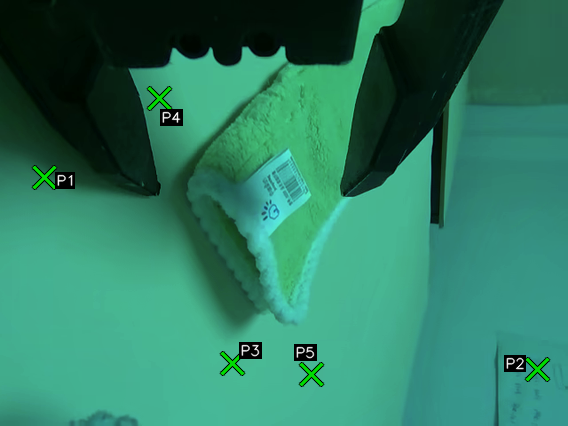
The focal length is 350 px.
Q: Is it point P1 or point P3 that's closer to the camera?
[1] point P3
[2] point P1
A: 2
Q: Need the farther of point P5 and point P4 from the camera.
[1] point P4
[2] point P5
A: 2
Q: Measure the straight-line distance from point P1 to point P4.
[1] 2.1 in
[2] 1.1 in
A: 1
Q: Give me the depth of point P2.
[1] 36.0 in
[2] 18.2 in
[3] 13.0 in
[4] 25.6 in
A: 1
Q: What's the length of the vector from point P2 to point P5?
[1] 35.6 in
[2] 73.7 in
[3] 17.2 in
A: 1
